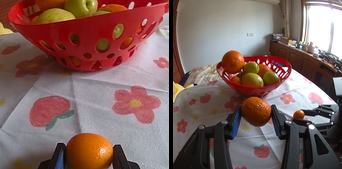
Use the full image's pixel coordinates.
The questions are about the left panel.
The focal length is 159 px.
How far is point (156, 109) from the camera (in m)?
0.16
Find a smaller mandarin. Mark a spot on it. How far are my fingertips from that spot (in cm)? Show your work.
Where the fingertips would meet: at (89, 149), depth ≈ 12.9 cm
Smaller mandarin: at (90, 154), depth ≈ 10.3 cm
Ahead = object depth − fingertip depth = 10.3 − 12.9 = -2.6 cm
Right of the fingertips ≈ 0.0 cm
Down from the fingertips ≈ -0.5 cm
Straight-line distance = √(ahead² + right² + down²) = √((-2.6)² + 0.0² + (-0.5)²) = 2.6 cm
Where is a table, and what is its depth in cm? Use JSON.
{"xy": [11, 92], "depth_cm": 20.3}
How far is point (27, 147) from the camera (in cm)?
14.3
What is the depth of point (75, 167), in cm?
10.7
